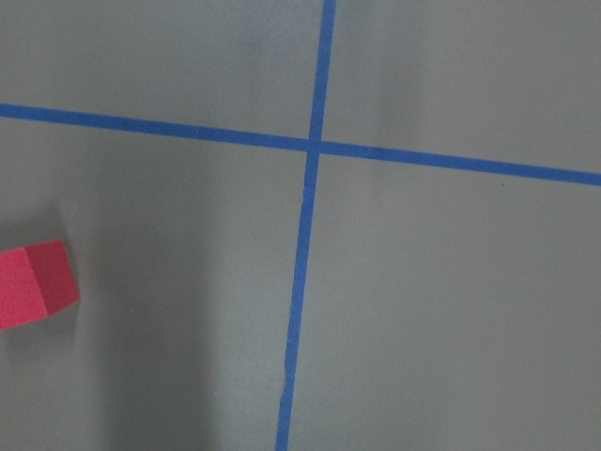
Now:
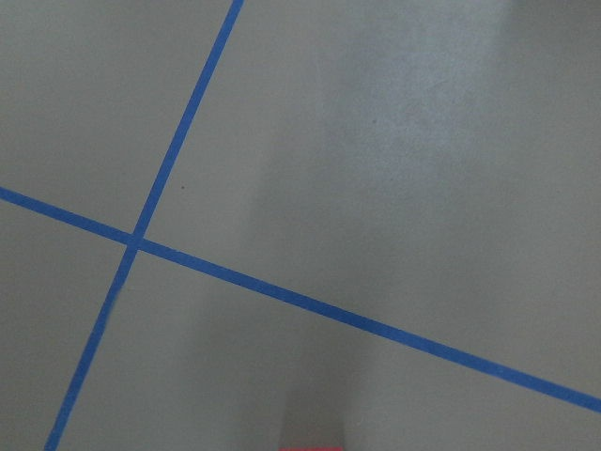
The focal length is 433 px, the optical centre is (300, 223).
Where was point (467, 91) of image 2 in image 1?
out of view
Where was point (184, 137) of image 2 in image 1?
out of view
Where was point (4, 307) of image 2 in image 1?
out of view
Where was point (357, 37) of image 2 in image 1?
out of view
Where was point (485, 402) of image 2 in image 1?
[166, 185]
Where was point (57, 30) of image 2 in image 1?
out of view
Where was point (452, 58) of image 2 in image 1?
out of view
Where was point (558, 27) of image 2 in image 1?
out of view
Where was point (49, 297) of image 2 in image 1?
out of view
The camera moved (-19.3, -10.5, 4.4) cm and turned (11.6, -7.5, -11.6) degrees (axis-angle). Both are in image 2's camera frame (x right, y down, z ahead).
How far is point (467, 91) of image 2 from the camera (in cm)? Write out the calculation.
In image 1: out of view, so can't triangulate
Depth by eye ~ 34.5 cm
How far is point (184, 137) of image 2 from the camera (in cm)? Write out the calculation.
In image 1: out of view, so can't triangulate
Depth by eye ~ 35.1 cm
